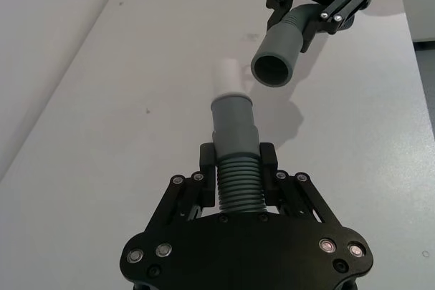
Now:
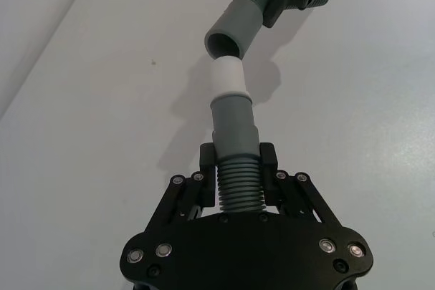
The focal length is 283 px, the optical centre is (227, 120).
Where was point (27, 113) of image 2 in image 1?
[31, 168]
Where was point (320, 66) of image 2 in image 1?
[301, 103]
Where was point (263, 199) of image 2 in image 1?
moved
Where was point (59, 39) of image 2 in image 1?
[59, 96]
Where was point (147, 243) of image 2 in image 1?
on the gripper
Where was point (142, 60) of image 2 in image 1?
[137, 110]
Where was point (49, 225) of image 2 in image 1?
[53, 277]
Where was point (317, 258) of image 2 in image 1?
on the gripper
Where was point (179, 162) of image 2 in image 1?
hidden
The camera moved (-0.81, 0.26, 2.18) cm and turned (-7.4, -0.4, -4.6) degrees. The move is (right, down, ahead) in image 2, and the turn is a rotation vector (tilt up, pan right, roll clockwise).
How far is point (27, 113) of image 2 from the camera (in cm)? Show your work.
Same point in image 1: (31, 168)
Lens distortion: small
Corrected for the turn = (31, 168) rotated by (7.4, 0.4, 4.6) degrees = (34, 115)
Disparity in x = 34 - 27 = 7 px, too small to triangulate
Depth by eye ≈ 28.5 cm
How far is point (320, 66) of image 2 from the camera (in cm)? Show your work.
Same point in image 1: (301, 103)
Lens distortion: small
Corrected for the turn = (301, 103) rotated by (7.4, 0.4, 4.6) degrees = (307, 72)
Disparity in x = 307 - 320 = -13 px
Pixels from centre = 307 - 227 = 80 px
Depth = (focal length · move right - pixels from centre · move ahead) / disparity = (283 · (-0.81) - 80 · 2.18) / (-13) = (-229.23 - 174.4) / (-13) = -403.63 / (-13) = 31.0 cm
